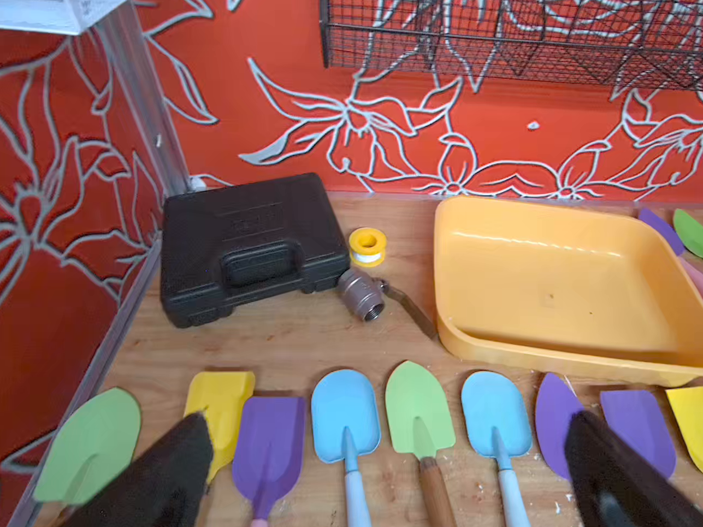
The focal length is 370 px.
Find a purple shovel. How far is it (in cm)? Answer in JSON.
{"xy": [268, 454], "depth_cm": 36.2}
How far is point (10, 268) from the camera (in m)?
0.343
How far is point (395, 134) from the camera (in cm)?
63.4
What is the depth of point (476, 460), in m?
0.392
